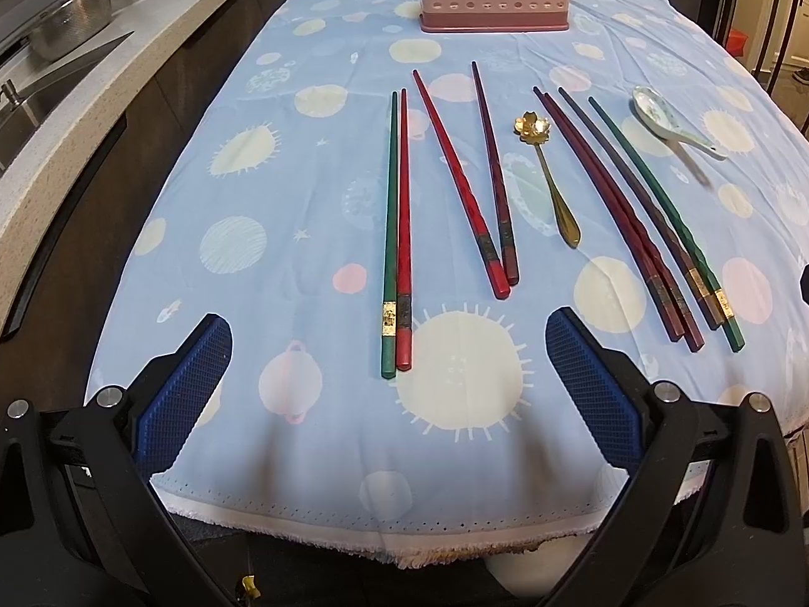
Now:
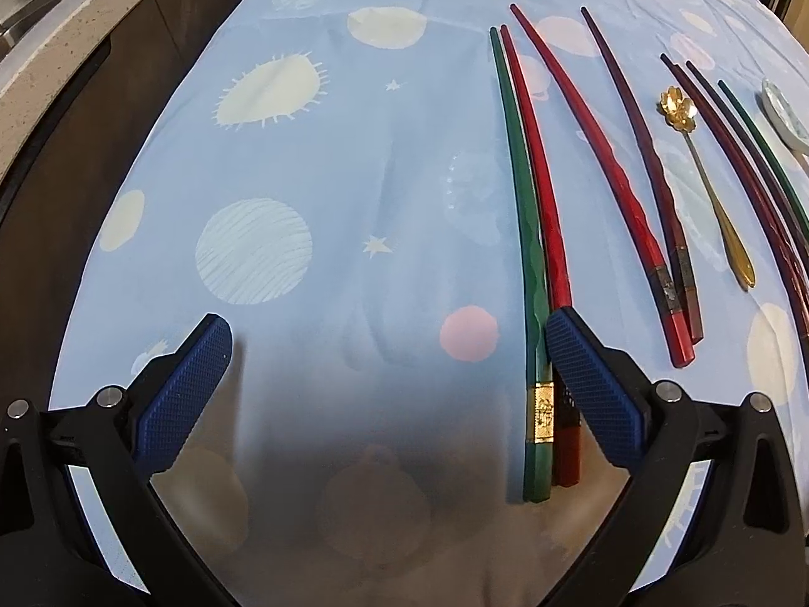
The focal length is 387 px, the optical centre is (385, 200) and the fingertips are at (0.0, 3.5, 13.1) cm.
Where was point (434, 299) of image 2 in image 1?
[332, 260]
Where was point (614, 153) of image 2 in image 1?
[463, 168]
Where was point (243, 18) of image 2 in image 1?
[225, 100]
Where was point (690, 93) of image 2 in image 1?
[552, 113]
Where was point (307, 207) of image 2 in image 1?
[265, 219]
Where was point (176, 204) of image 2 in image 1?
[187, 224]
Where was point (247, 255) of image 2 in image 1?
[229, 247]
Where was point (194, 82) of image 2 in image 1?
[192, 149]
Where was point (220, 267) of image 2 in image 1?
[214, 255]
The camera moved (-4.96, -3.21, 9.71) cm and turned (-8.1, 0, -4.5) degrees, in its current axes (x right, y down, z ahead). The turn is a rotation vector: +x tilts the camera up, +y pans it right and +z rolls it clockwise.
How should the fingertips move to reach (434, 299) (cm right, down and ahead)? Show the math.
Match in image 1: (332, 260)
Lens distortion: small
Without the rotation = (332, 260) rotated by (8.1, 0, 4.5) degrees = (330, 201)
Disparity in x = 330 − 434 = -104 px
Pixels from centre = 330 − 385 = -55 px
Depth = (focal length × move right − pixels from centre × move ahead) ÷ disparity = (387 × (-4.96) − (-55) × 9.71) ÷ (-104) = (-1919.52 − (-534.05)) ÷ (-104) = -1385.47 ÷ (-104) = 13.3 cm
Right of the camera = (x − centre x) × depth ÷ focal length = (434 − 385) × 13.3 ÷ 387 = 1.7 cm
Down from the camera = (y − centre y) × depth ÷ focal length = (299 − 200) × 13.3 ÷ 387 = 3.4 cm
Offset = (right, down, depth) − fingertips = (1.7, 3.4, 13.3) − (0.0, 3.5, 13.1) = (1.7, -0.1, 0.2) cm
Would the fingertips close on that exact spot? yes
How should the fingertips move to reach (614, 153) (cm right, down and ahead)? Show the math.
Match in image 1: (463, 168)
Lens distortion: too large to triangulate
Estimated depth ≈ 15.7 cm
Right of the camera ≈ 10.7 cm
Down from the camera ≈ -2.2 cm
Offset = (right, down, depth) − fingertips = (10.7, -2.2, 15.7) − (0.0, 3.5, 13.1) = (10.7, -5.7, 2.6) cm
Would the fingertips close on that exact spot? no
